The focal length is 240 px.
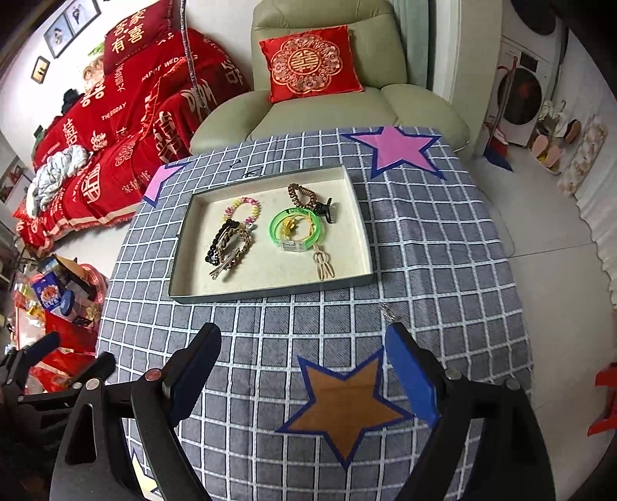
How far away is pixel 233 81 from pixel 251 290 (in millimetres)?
1511

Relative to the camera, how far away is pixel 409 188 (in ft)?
1.234

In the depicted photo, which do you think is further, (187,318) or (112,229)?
(112,229)

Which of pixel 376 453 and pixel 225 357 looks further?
pixel 225 357

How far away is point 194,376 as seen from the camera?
0.086 metres

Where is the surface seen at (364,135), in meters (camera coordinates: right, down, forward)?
(0.139, -0.286, 0.464)

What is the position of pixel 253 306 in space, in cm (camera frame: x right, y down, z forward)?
(-6.7, 6.0, 31.9)

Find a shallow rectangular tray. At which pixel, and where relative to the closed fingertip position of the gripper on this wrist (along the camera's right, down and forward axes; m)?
(270, 291), offset (-0.042, 0.000, 0.172)

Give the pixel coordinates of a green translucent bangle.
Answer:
(295, 229)

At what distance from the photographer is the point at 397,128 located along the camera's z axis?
0.468m

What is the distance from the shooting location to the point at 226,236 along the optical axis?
359mm

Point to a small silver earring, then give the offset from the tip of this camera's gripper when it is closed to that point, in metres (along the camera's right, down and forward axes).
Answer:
(388, 311), offset (0.109, 0.026, 0.157)

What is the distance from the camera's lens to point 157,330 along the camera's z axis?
0.325 meters

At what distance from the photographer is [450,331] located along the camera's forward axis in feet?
0.844

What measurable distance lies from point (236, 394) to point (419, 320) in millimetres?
254

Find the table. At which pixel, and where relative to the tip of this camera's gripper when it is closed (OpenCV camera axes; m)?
(444,262), offset (0.206, -0.037, 0.173)

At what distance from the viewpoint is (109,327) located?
1.112 feet

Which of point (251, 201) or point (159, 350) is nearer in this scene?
point (159, 350)

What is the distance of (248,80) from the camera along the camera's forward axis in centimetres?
125.7

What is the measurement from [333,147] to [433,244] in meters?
0.288

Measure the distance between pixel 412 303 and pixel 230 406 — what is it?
0.901 ft
